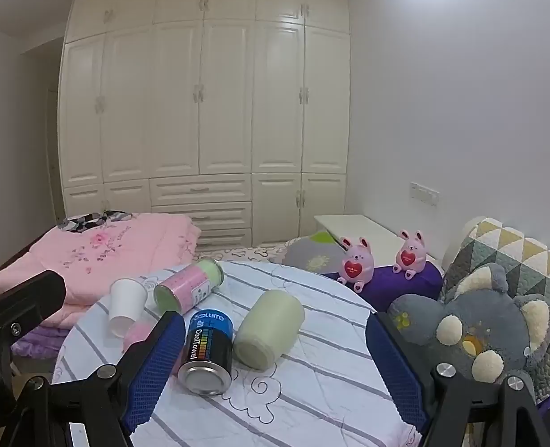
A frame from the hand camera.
Query: I want to know how far the point at (x=368, y=173) is from the camera. Measure in m. Round it. Answer in JSON.
Result: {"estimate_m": 1.9}
Query: Camera-to-point at (x=397, y=123) range (m)? Round it. Answer in JSON.
Result: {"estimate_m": 1.5}
Query: How far away from the viewer does the point at (x=390, y=33) sit (m)? Round it. Answer in JSON.
Result: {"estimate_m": 1.4}
